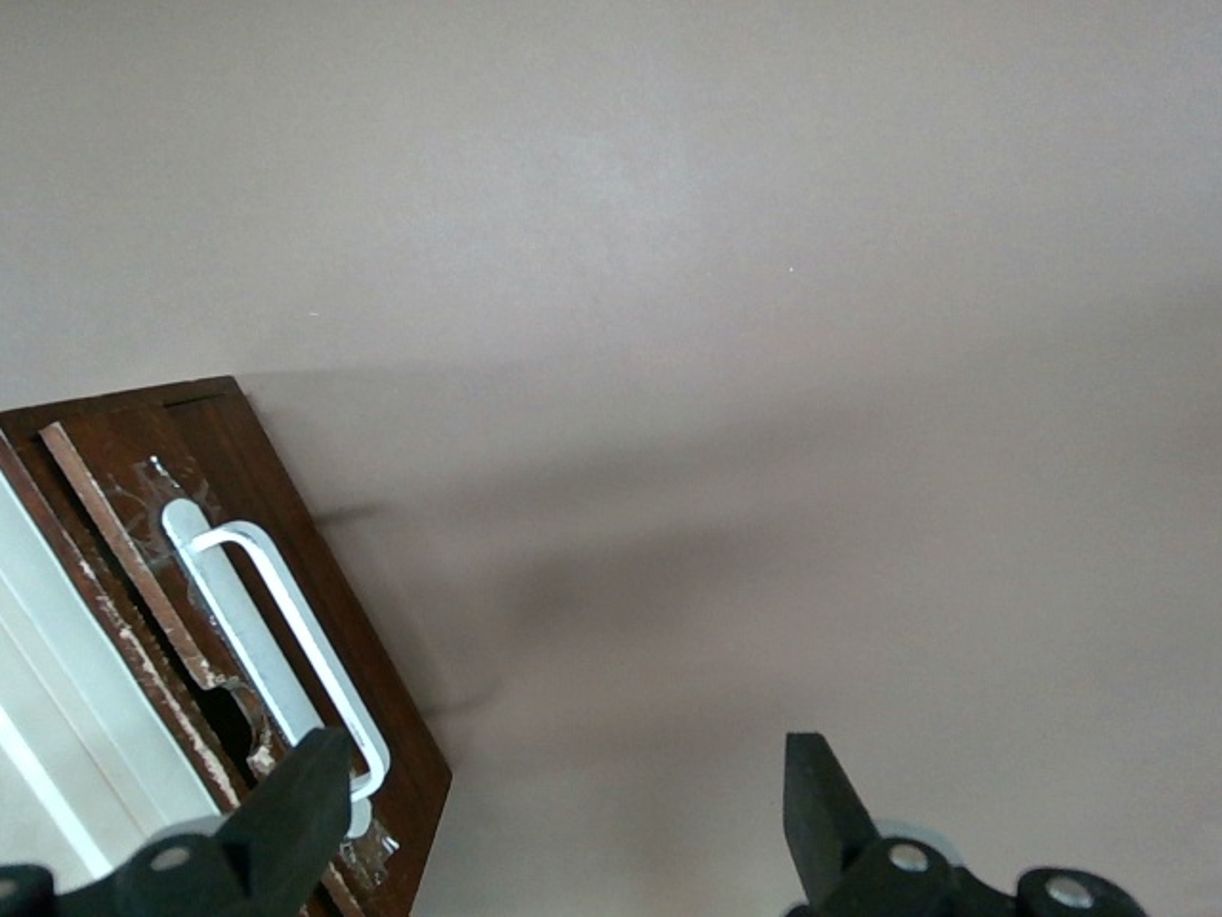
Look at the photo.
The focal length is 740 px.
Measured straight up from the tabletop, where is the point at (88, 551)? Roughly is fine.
188 mm.
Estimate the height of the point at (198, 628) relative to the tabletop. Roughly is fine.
173 mm.
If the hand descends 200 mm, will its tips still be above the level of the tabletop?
Yes.
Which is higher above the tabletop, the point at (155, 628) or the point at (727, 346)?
The point at (155, 628).
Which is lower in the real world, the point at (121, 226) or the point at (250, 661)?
The point at (121, 226).
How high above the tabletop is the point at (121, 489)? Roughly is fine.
168 mm.
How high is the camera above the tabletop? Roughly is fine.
533 mm.
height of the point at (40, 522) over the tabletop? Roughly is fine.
199 mm.
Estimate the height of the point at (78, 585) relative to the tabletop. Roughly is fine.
197 mm.
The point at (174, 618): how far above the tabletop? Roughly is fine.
180 mm.
